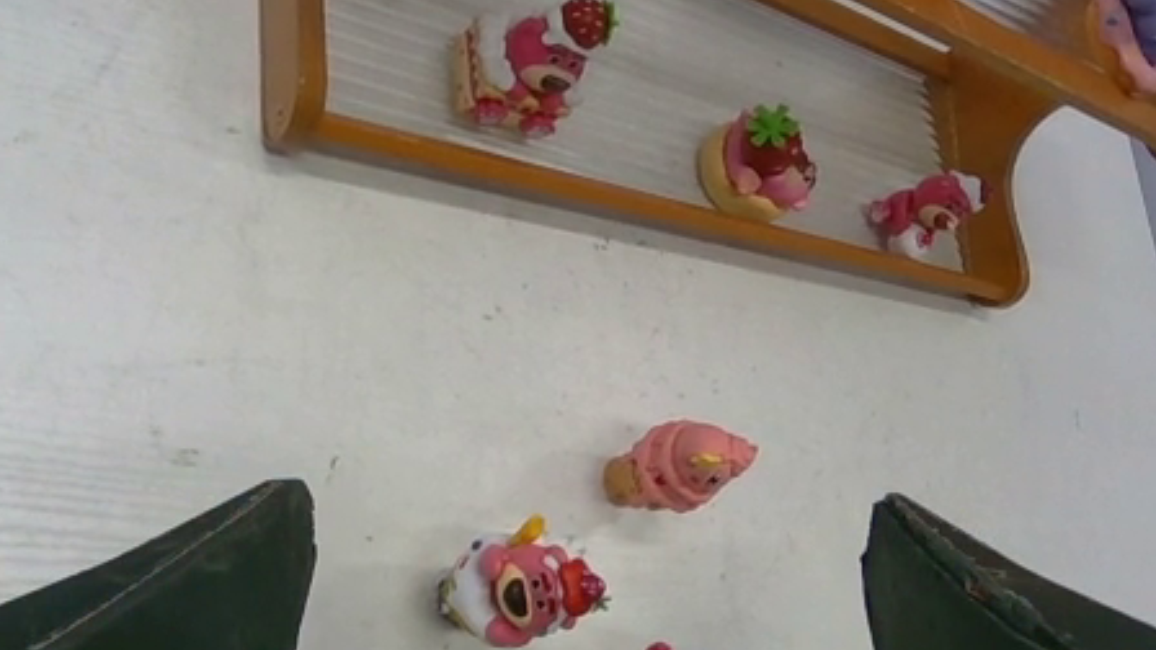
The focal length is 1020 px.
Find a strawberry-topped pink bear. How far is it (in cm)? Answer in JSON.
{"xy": [525, 63], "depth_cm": 42.2}
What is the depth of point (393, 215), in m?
0.420
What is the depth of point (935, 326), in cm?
64.8
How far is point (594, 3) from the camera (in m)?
0.411
